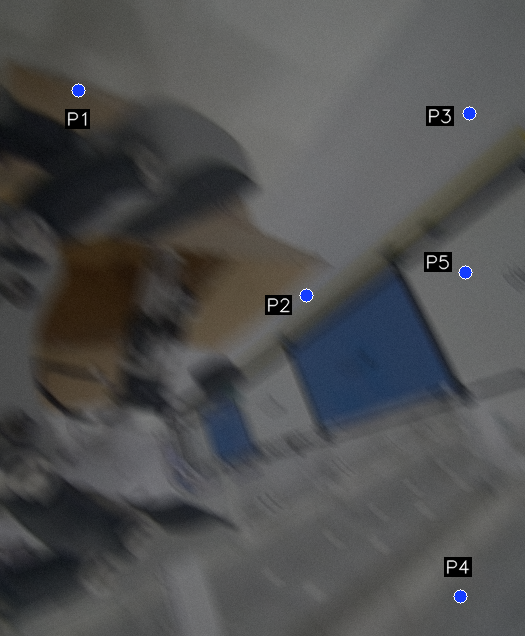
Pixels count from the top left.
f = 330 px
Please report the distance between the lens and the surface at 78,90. roughly 335mm
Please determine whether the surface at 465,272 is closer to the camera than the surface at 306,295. yep
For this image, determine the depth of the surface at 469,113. roughly 1418mm
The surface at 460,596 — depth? roughly 4123mm
